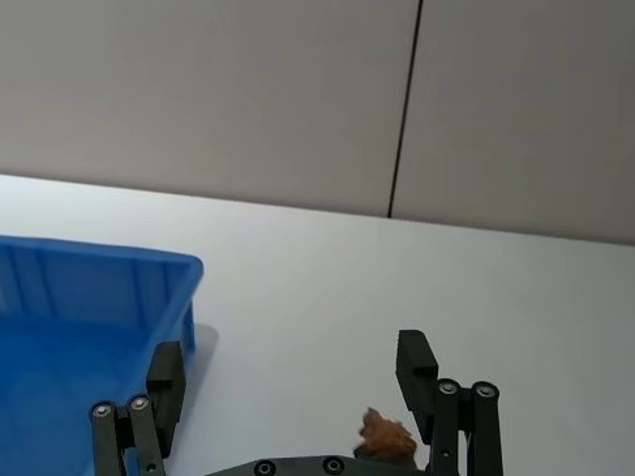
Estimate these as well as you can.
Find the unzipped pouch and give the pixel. I can't see the unzipped pouch here.
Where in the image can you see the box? column 95, row 254
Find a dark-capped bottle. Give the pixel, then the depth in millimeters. No dark-capped bottle in view, so I can't say.
